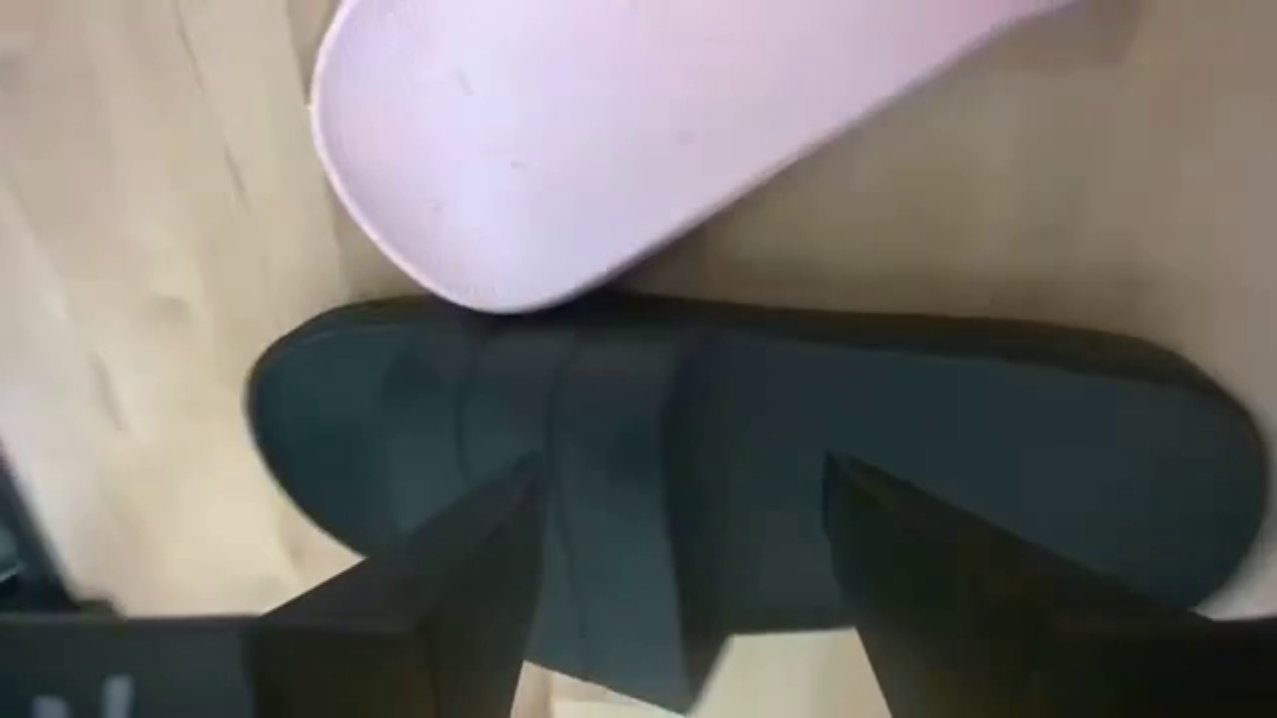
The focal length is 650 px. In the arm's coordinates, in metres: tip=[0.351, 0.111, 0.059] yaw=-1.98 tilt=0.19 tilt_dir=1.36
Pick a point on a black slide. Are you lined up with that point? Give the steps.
Black slide: at (759, 459)
Where the gripper would land: (708, 402)
Offset right in the image ≈ 0.011 m
Offset up in the image ≈ -0.017 m
Image right, in the arm's axes = (cos(yaw), sin(yaw)) = (cos(-1.98), sin(-1.98)) = (-0.398, -0.917)
Image up, in the arm's axes = (-sin(yaw), cos(yaw)) = (0.917, -0.398)
Move = offset right × image right + offset up × image up = 0.011 × (-0.398, -0.917) + (-0.017) × (0.917, -0.398) = (-0.020, -0.003) m
Target = tip + move = (0.351, 0.111) + (-0.020, -0.003) = (0.331, 0.108) m
Distance to move = √((-0.020)² + (-0.003)²) = 0.02022 m
Lined up (within 0.02 m)? 0.02022 ≥ 0.02, so no
